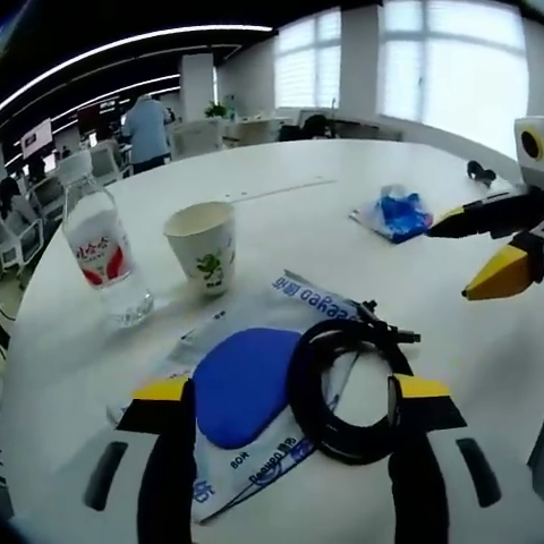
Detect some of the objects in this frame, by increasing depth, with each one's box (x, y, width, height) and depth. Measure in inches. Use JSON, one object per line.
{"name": "white plastic packaging bag", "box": [153, 271, 203, 251], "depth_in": 4.4}
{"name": "clear plastic bottle", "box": [59, 151, 95, 175], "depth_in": 5.7}
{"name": "blue oval pad", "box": [193, 328, 107, 121], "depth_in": 6.4}
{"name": "coiled black cable", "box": [287, 301, 133, 164], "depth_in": 7.1}
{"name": "white paper cup", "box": [163, 202, 73, 93], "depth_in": 7.7}
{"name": "blue plastic packet", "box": [350, 185, 83, 59], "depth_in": 14.1}
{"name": "white office chair", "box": [90, 141, 40, 45], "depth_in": 64.2}
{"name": "white office chair", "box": [170, 119, 53, 41], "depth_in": 67.6}
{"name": "green potted plant", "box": [204, 102, 24, 16], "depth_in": 109.8}
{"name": "white office chair", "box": [235, 119, 46, 27], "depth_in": 121.3}

